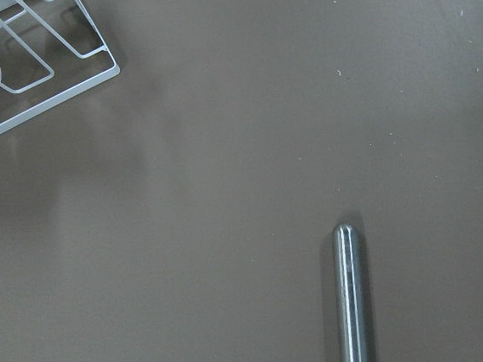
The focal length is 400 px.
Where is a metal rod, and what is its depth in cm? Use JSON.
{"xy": [346, 236], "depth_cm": 37.2}
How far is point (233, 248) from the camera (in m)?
0.38
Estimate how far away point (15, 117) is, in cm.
37.8
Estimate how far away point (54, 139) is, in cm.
39.0
